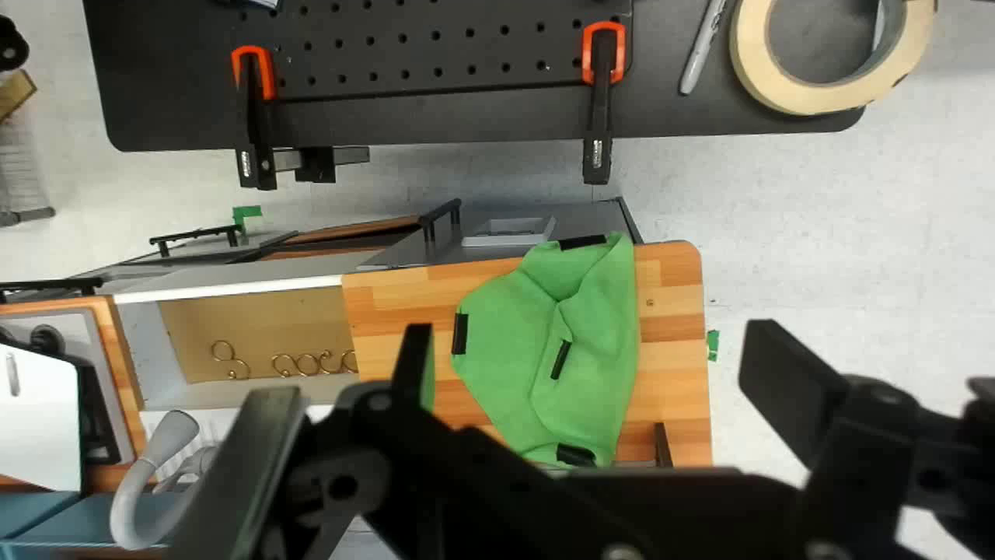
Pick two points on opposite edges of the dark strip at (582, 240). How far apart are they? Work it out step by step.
Actual span ≈ 4.7 cm
Opposite edges: (560, 245), (605, 237)
Span in the image = √((605 - 560)² + (245 - 237)²) = 46 px
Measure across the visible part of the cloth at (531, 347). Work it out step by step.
Actual span ≈ 19.1 cm
Opposite edges: (454, 345), (637, 350)
Span in the image = √((637 - 454)² + (350 - 345)²) = 183 px
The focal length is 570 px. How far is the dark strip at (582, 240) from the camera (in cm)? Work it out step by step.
Depth = focal length × actual span / span in the image = 570 × 4.7 / 46 = 58.2 cm
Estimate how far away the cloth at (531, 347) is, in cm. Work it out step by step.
Depth = focal length × actual span / span in the image = 570 × 19.1 / 183 = 59.5 cm
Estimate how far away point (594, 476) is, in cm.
9.7
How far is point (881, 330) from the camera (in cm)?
116.0
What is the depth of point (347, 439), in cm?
11.0
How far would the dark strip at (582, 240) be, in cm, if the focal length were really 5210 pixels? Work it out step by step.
Depth = focal length × actual span / span in the image = 5210 × 4.7 / 46 = 532.3 cm
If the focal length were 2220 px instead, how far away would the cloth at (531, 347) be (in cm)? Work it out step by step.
Depth = focal length × actual span / span in the image = 2220 × 19.1 / 183 = 231.7 cm
